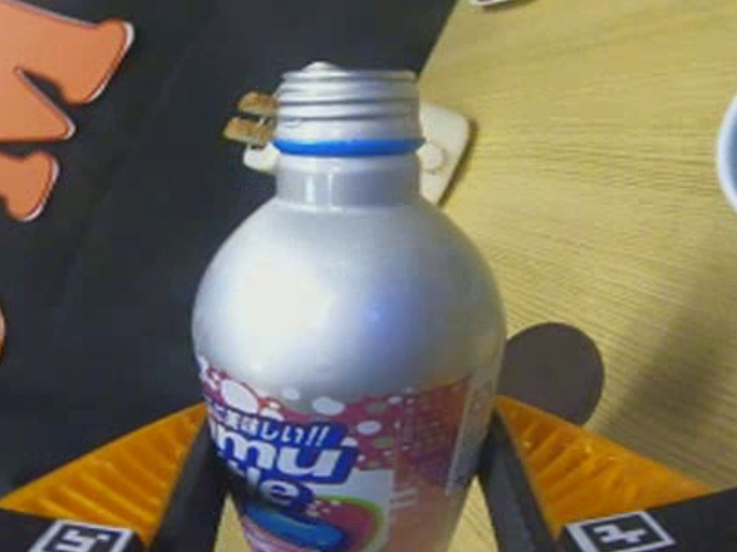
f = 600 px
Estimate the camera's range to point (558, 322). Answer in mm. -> About 328 mm
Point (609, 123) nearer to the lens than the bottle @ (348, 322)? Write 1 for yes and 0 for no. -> 0
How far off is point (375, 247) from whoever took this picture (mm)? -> About 96 mm
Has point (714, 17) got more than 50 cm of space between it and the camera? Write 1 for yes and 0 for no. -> 0
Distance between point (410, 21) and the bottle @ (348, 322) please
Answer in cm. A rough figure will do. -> About 77 cm
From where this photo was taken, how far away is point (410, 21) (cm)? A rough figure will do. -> About 74 cm
